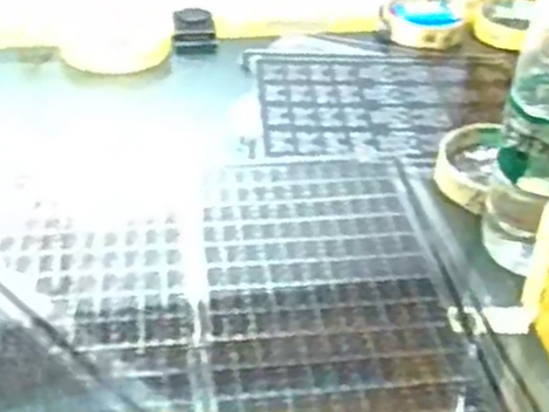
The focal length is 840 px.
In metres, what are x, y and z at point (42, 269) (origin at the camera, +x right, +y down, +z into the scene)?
(-0.138, 0.038, 0.509)

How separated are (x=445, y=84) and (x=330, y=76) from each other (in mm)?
102

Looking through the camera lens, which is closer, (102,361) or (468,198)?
(102,361)

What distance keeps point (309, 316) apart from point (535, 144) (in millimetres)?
162

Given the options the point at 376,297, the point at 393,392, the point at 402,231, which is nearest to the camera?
the point at 393,392

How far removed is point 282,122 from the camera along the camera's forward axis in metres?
0.663

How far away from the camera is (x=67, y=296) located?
0.492m

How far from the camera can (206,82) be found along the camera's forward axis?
0.736m

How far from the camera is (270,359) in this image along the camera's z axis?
0.459 m

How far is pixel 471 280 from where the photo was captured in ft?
1.710

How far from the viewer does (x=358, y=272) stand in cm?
52.3

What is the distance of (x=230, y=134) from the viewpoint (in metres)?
0.650

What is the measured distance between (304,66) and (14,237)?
318mm

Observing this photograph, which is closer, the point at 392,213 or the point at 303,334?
the point at 303,334

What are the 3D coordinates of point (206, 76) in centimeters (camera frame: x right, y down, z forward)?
(-6.0, -11.5, 74.5)

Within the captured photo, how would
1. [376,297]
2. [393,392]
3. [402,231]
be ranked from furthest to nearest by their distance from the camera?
[402,231] → [376,297] → [393,392]

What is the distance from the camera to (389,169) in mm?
613

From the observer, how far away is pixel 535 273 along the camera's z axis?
0.478 m

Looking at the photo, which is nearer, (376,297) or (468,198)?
(376,297)

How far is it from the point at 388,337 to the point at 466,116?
28.0cm

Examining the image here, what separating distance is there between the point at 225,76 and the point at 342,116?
12.3cm

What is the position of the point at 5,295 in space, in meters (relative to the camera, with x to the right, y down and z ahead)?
(-0.154, 0.051, 0.491)

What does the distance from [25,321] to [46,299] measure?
0.019 metres
